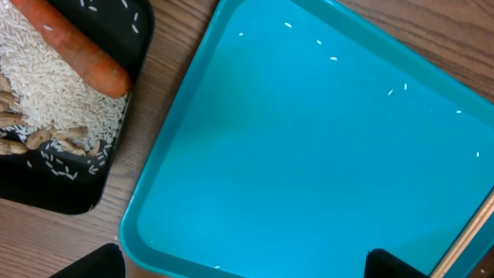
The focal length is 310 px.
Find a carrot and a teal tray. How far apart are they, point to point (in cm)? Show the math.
Carrot: at (100, 70), depth ≈ 22.6 cm
Teal tray: at (332, 155), depth ≈ 31.5 cm
Gap across the image ≈ 20.6 cm
Depth gap = 31.5 − 22.6 = 8.9 cm
Total distance = √(gap across the image² + depth gap²) = √(20.6² + 8.9²) = 22.4 cm
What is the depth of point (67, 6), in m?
0.232
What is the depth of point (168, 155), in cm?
28.9
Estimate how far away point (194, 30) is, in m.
0.255
